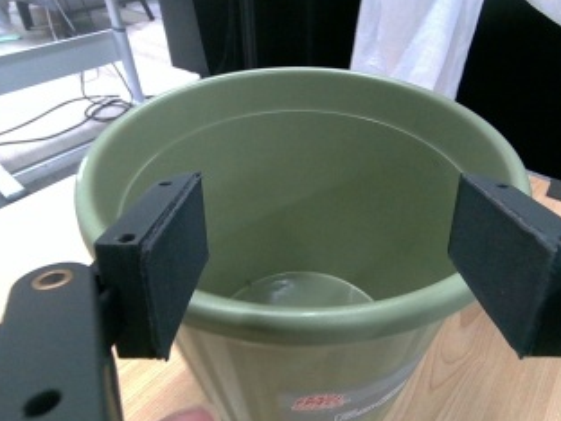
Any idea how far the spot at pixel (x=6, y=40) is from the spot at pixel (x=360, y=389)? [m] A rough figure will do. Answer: I'd say 3.67 m.
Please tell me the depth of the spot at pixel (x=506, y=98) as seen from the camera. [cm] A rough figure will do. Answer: Depth: 117 cm.
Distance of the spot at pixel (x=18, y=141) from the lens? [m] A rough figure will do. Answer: Roughly 1.86 m from the viewpoint.
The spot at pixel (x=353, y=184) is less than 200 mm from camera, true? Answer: nope
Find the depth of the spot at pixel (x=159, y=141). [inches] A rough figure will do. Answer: About 10 in from the camera.
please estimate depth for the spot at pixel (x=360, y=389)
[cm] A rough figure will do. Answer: Roughly 18 cm from the viewpoint.
